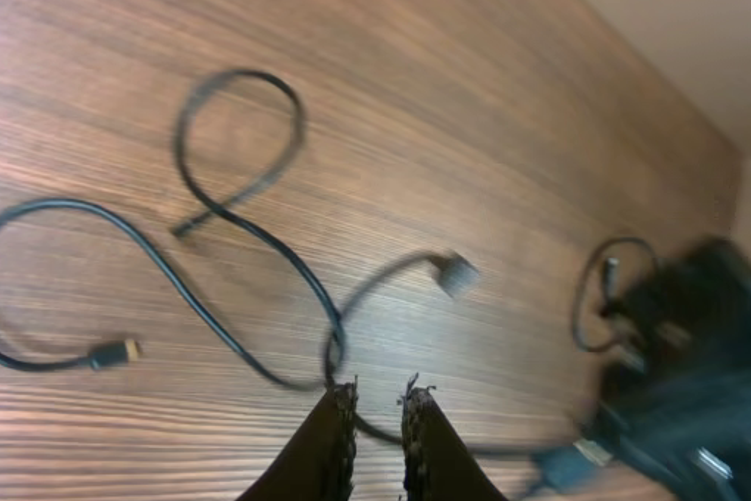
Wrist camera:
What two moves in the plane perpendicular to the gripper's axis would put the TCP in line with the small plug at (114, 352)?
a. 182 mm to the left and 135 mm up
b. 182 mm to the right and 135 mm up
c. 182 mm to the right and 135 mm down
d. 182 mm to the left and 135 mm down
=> d. 182 mm to the left and 135 mm down
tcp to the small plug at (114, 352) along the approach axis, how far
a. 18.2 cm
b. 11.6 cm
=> a. 18.2 cm
